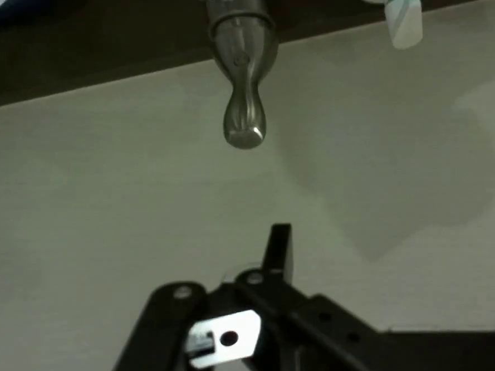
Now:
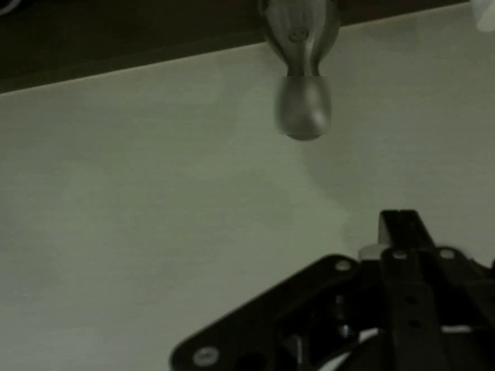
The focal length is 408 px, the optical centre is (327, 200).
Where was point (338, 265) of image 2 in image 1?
on the gripper
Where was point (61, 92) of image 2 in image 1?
[37, 107]
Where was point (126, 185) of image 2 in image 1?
[103, 189]
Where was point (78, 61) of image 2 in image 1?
[52, 78]
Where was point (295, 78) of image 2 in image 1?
[238, 97]
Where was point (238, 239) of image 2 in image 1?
[206, 232]
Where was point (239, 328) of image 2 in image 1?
on the gripper
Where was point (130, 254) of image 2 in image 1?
[109, 250]
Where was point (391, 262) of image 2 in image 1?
on the gripper
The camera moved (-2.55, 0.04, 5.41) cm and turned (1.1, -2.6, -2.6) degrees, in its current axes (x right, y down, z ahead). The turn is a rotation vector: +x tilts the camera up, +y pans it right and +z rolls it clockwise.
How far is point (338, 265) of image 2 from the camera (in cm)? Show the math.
Match in image 1: it moves with the camera, so can't triangulate
Depth ≈ 11.9 cm
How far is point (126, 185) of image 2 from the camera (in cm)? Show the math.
Match in image 1: (103, 189)
Lens distortion: small
Corrected for the turn = (103, 189) rotated by (-1.1, 2.6, 2.6) degrees = (127, 188)
Parallax in y = 188 - 185 = 3 px, too small to triangulate
Depth ≈ 39.1 cm
